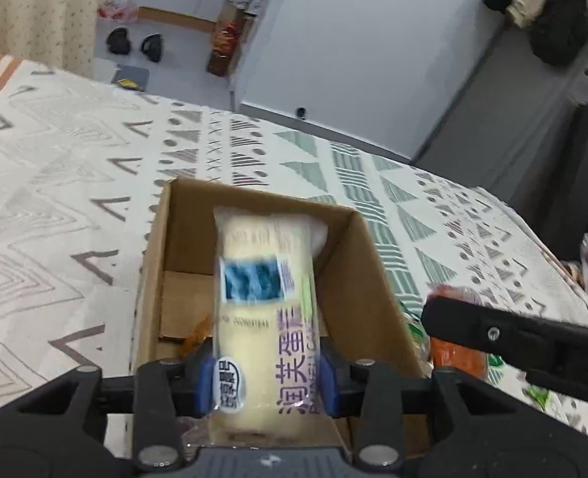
distance the spot at pixel 205,86 to the pale cake packet at 261,302 (feet) ... 6
depth of the open cardboard box at 367,271 (feet) ... 1
range the spot at pixel 528,135 to the spot at pixel 235,263 (feet) ... 5
distance the spot at pixel 327,172 to the open cardboard box at 367,271 (feet) ... 1
3D dist the spot at pixel 155,22 to the spot at pixel 445,6 (feet) ... 6
